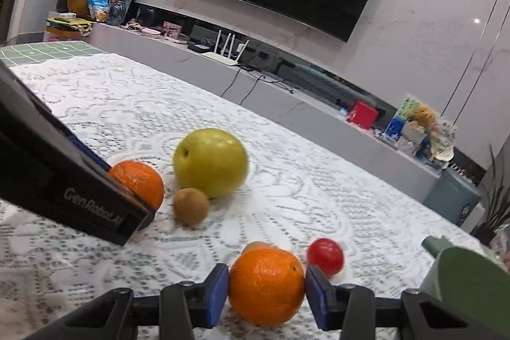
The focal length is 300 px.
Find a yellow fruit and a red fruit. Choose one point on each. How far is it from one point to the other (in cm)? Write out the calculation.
Yellow fruit: at (209, 160), depth ≈ 22.3 cm
Red fruit: at (324, 252), depth ≈ 22.8 cm
Difference in the image plane ≈ 11.3 cm
Depth difference = 22.8 - 22.3 = 0.5 cm
Total distance = √(difference in the image plane² + depth difference²) = √(11.3² + 0.5²) = 11.3 cm
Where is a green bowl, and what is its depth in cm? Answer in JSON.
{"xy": [462, 278], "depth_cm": 20.0}
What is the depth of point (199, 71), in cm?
151.6
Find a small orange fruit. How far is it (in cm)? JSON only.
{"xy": [267, 289], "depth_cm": 13.0}
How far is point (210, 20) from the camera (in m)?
1.615
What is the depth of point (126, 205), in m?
0.097
